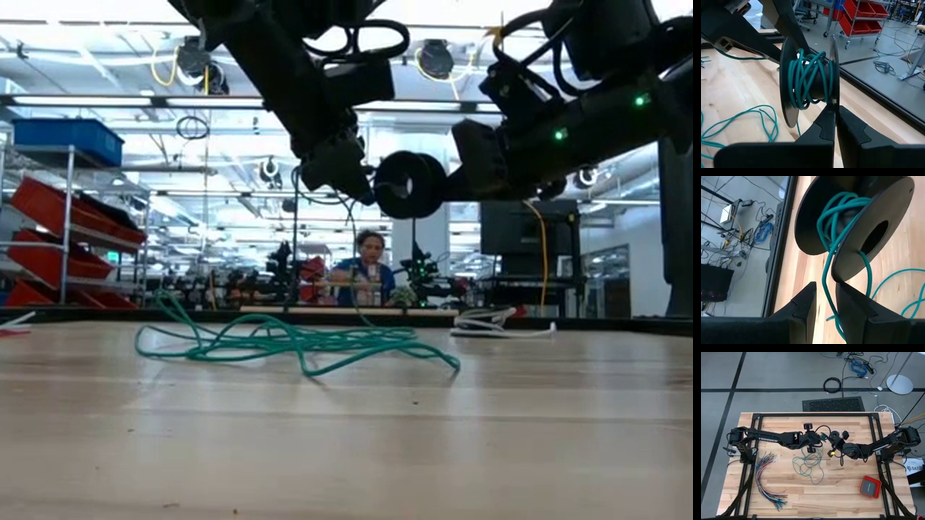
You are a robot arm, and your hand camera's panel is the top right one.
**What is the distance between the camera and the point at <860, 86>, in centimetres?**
40.4 cm

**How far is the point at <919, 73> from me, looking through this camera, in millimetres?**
2500 mm

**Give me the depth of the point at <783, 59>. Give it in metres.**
0.100 m

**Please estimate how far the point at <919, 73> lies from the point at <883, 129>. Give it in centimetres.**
280.5 cm

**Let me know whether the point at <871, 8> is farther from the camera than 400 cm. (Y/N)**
N

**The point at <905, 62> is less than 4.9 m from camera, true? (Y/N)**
Y

